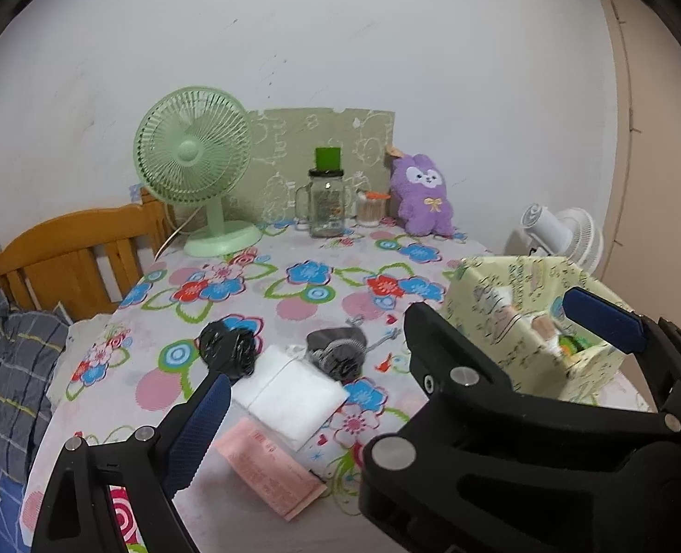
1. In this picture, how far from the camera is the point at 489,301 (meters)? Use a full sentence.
The estimated depth of the point at 489,301 from the camera is 0.216 meters.
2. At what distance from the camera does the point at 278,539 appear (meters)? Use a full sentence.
From where the picture was taken, the point at 278,539 is about 0.124 meters away.
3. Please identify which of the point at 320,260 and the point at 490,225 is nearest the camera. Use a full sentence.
Depth-wise, of the point at 320,260 and the point at 490,225, the nearer is the point at 320,260.
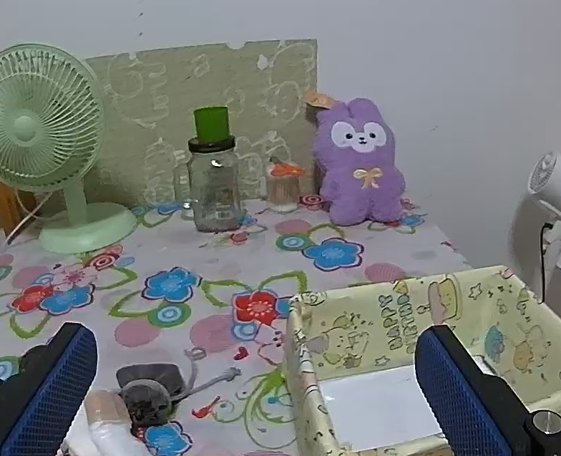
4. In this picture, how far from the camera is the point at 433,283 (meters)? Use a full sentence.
The estimated depth of the point at 433,283 from the camera is 0.344 meters.
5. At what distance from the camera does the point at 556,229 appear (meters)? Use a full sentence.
From where the picture was taken, the point at 556,229 is about 0.722 meters away.
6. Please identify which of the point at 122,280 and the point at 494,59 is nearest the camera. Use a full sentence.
Depth-wise, of the point at 122,280 and the point at 494,59, the nearer is the point at 122,280.
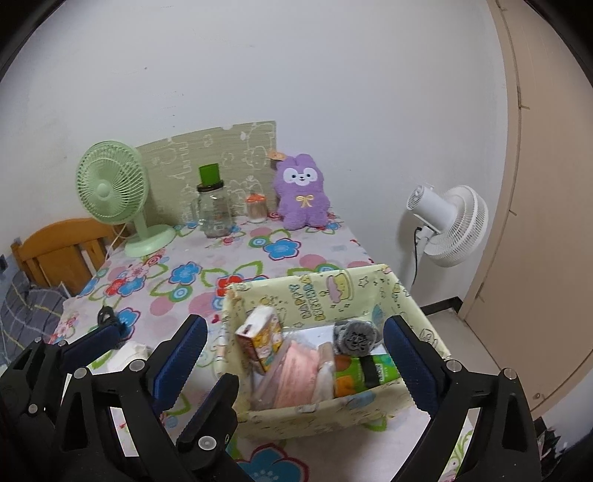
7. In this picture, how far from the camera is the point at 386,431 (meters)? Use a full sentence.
The estimated depth of the point at 386,431 from the camera is 0.176 meters.
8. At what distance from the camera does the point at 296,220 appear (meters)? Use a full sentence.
From where the picture was taken, the point at 296,220 is about 0.573 meters away.
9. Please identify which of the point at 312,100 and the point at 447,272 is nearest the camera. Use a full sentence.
Depth-wise, of the point at 312,100 and the point at 447,272, the nearer is the point at 312,100.
